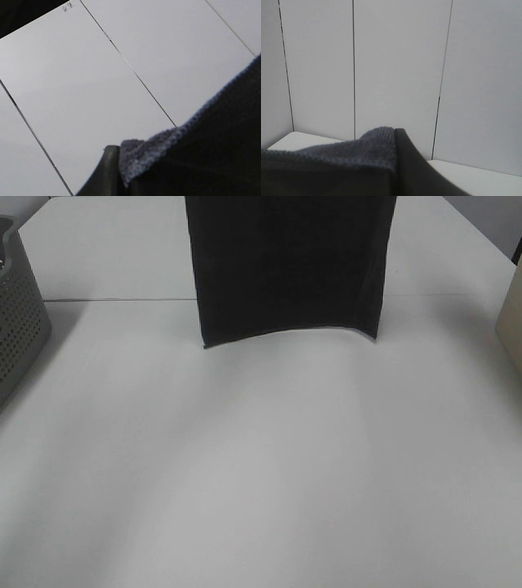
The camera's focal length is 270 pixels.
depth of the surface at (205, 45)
roughly 98.9 centimetres
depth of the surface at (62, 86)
roughly 87.0 centimetres
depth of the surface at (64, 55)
roughly 89.9 centimetres
